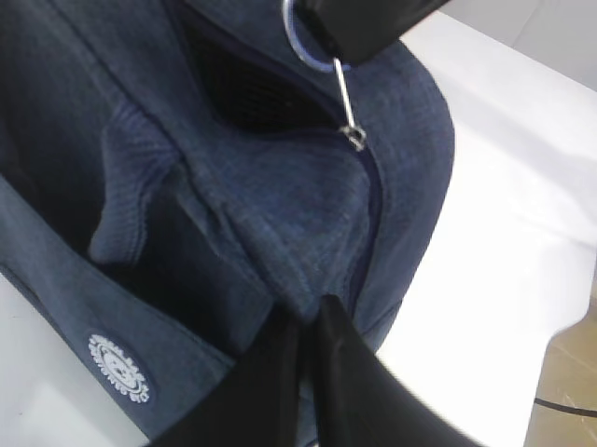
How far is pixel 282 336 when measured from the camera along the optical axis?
0.308 ft

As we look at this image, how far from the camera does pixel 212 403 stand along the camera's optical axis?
2.83 inches

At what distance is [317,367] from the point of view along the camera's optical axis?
9.0 centimetres

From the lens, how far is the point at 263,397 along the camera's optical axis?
7.4 centimetres

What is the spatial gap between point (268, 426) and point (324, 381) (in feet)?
0.060

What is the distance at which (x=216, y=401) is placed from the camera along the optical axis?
7.3 centimetres

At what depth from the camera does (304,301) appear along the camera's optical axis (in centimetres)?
9.5

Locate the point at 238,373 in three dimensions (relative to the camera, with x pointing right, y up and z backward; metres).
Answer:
(-0.011, -0.029, -0.082)

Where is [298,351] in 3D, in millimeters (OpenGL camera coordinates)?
(-1, -29, -93)

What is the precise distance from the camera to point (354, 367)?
0.083 metres

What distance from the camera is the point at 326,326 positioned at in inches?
3.83

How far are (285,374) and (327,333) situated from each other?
0.016 m

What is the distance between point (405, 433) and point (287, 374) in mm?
25

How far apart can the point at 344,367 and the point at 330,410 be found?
0.51 inches

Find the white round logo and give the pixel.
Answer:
[118, 367]
